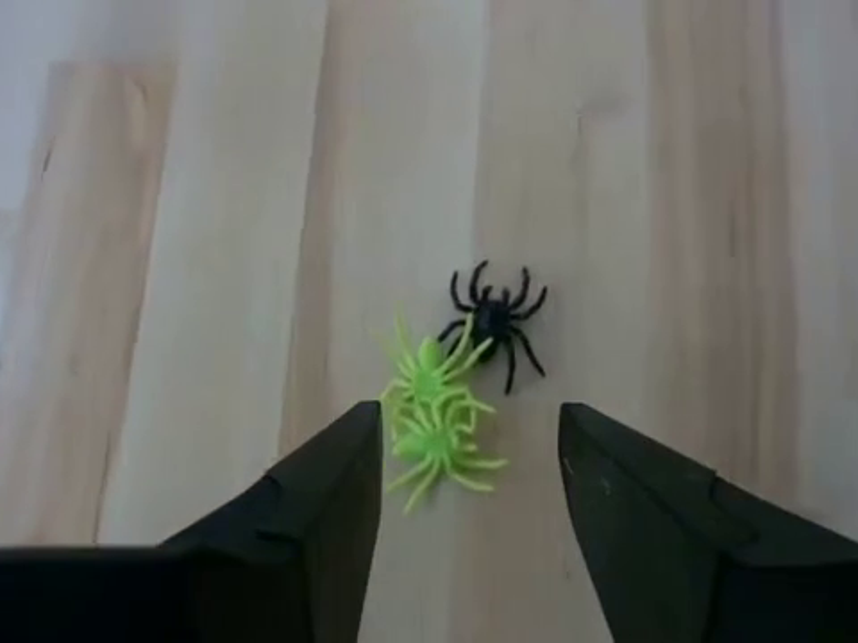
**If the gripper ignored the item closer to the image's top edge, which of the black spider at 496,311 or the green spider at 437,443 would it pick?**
the green spider

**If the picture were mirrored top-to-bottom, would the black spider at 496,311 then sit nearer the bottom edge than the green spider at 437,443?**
yes

